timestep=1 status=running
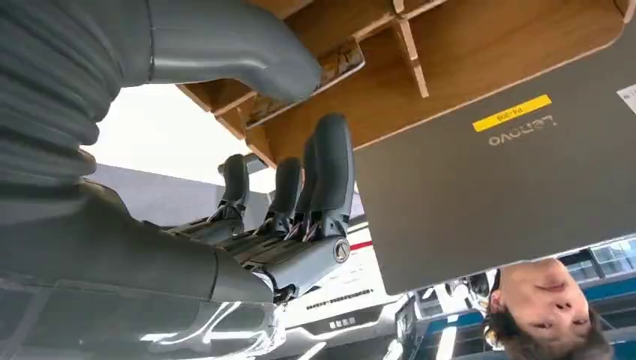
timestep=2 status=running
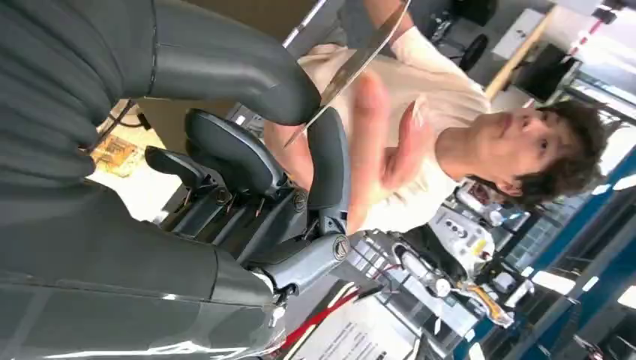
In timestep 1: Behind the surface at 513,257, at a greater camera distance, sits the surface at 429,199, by 5.4 centimeters.
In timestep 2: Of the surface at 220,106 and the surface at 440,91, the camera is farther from the surface at 440,91.
